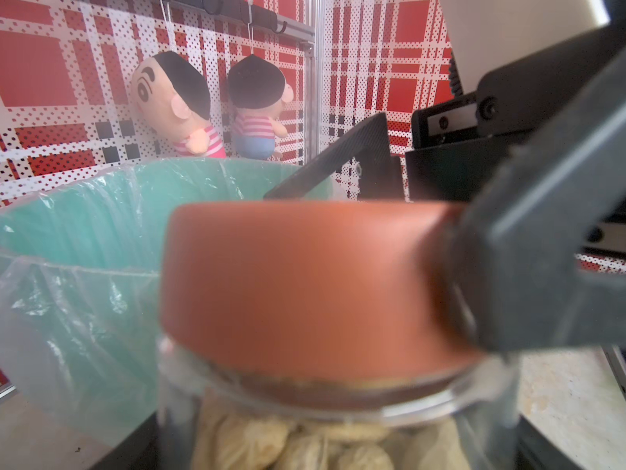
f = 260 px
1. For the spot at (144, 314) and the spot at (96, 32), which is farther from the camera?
the spot at (96, 32)
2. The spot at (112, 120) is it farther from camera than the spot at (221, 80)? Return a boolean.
false
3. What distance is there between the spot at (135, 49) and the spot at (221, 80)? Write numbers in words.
six inches
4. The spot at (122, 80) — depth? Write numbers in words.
sixteen inches
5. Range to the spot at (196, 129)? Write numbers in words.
sixteen inches
